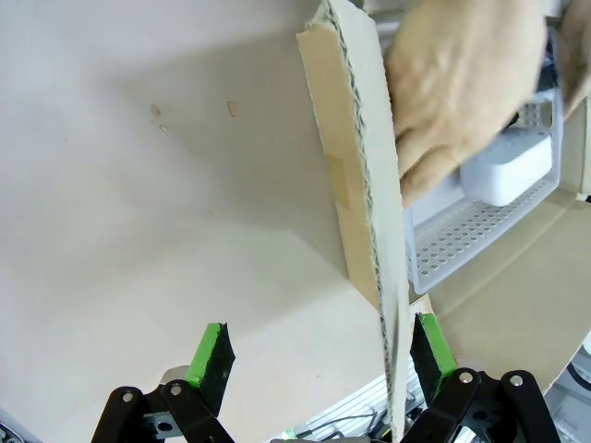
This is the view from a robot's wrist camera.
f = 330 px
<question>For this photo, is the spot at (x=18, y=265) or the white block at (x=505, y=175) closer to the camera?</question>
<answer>spot at (x=18, y=265)</answer>
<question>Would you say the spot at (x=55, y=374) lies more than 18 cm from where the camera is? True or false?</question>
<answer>True.</answer>
